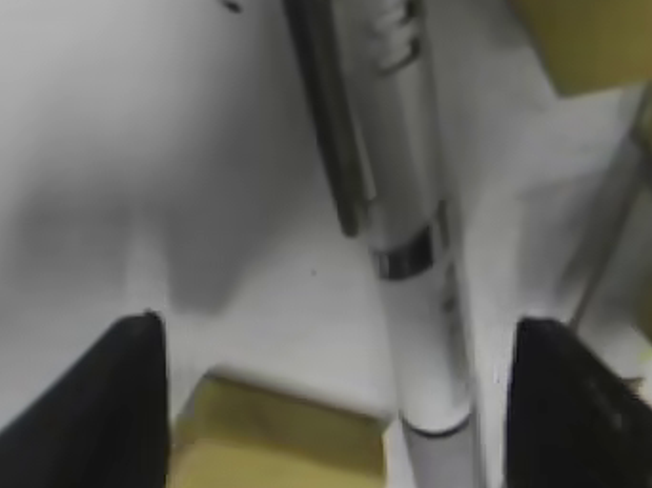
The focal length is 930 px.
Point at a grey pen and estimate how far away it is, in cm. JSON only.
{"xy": [405, 227], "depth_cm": 12.4}
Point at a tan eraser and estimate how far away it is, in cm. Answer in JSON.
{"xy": [273, 460], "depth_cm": 14.8}
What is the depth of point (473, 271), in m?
0.14
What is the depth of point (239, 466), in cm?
14.7
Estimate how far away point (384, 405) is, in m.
0.16
